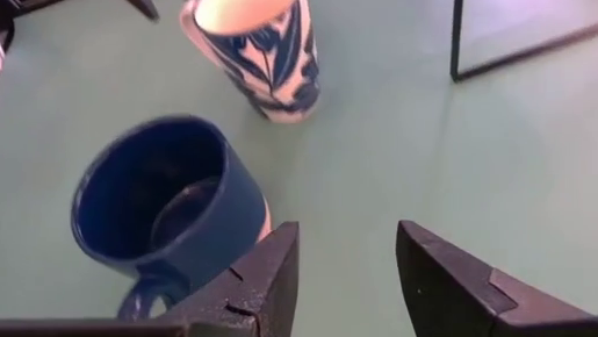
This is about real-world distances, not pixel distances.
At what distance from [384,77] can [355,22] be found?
9.3 cm

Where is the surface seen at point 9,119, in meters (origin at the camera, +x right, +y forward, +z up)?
(-0.350, 0.479, 0.060)

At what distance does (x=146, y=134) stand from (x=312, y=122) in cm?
14.2

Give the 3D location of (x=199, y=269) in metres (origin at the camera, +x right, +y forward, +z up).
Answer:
(-0.060, 0.230, -0.061)

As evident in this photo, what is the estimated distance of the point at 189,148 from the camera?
0.276 metres

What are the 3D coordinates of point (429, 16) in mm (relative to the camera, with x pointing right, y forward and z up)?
(134, 381, 155)

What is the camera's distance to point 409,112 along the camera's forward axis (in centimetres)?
32.0

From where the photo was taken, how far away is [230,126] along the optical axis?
1.209ft

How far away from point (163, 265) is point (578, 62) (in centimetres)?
35.3

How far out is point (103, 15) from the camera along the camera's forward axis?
571mm

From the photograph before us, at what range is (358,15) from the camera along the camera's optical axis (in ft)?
1.353

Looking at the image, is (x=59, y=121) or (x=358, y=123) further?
(x=59, y=121)

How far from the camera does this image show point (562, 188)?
9.72 inches

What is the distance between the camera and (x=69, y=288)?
0.314 m

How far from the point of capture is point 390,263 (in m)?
0.252

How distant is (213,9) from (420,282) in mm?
273

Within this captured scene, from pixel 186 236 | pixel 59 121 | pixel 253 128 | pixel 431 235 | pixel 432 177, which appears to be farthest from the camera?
pixel 59 121

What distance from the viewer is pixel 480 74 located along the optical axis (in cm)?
32.1

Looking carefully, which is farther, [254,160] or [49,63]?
[49,63]

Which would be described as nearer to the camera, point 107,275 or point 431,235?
point 431,235

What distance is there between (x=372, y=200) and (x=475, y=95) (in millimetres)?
130

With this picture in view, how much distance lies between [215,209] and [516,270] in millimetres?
189

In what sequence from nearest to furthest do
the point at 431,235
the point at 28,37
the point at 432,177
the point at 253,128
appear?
1. the point at 431,235
2. the point at 432,177
3. the point at 253,128
4. the point at 28,37
